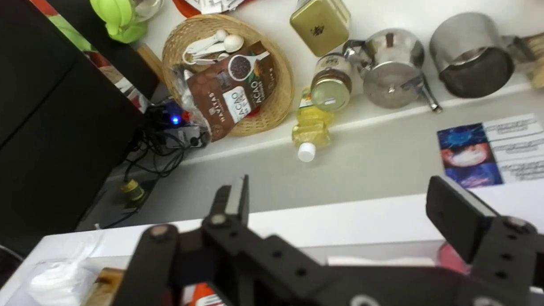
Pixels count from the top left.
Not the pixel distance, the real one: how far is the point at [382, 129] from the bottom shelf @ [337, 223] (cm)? 40.5
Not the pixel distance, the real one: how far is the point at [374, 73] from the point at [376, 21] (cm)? 12.7
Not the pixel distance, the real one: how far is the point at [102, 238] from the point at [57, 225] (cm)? 17.4
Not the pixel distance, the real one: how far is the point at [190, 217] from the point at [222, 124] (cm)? 21.5
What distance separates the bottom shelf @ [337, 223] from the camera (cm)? 25.9
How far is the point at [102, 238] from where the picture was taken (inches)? 15.8
